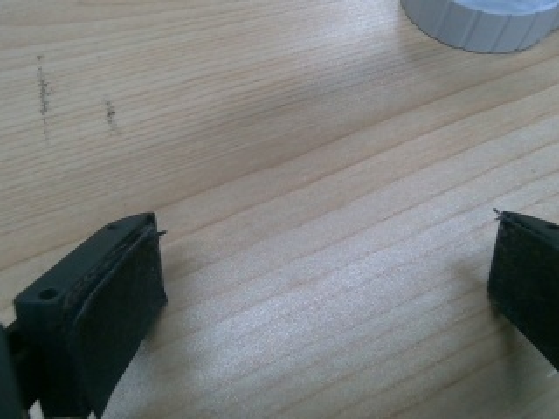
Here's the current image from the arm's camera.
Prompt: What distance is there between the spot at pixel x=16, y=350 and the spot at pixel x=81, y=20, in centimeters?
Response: 13.7 cm

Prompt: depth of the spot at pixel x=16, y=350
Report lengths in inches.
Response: 2.3 in

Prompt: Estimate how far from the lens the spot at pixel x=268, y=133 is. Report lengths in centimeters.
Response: 12.2 cm

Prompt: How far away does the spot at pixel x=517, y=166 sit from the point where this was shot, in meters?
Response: 0.115 m

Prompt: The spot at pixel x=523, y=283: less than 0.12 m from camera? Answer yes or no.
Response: Yes

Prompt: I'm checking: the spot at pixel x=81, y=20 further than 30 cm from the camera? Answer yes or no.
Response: No

